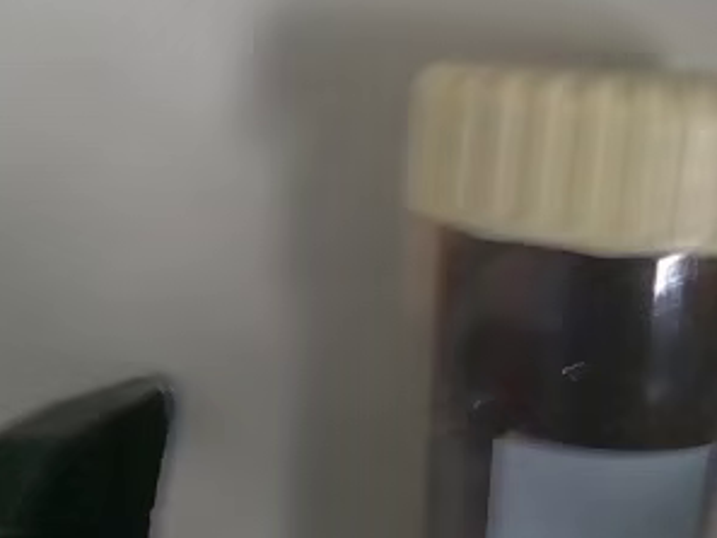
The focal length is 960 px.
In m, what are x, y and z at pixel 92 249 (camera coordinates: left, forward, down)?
(0.027, 0.099, -0.002)

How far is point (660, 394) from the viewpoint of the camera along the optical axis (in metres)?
0.074

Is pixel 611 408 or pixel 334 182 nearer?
pixel 611 408

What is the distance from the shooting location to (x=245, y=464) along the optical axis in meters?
0.102

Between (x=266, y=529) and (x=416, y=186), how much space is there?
45mm

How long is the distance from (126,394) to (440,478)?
3.2cm

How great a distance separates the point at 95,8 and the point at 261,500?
53mm

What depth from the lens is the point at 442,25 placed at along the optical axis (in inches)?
3.67

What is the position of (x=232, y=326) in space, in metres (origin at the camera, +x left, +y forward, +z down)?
(0.013, 0.100, 0.006)

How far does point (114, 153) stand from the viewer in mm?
97

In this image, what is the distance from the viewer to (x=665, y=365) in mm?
73

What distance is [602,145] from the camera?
0.069m

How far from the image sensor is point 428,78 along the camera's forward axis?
3.08 inches

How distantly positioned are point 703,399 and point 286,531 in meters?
0.049

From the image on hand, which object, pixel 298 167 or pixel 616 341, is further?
pixel 298 167

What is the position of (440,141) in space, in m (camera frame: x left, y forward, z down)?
(-0.007, 0.077, -0.010)

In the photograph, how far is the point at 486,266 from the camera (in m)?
0.076

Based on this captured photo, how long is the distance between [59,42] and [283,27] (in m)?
0.022

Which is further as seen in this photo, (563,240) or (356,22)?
(356,22)

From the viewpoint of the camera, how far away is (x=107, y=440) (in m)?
0.081
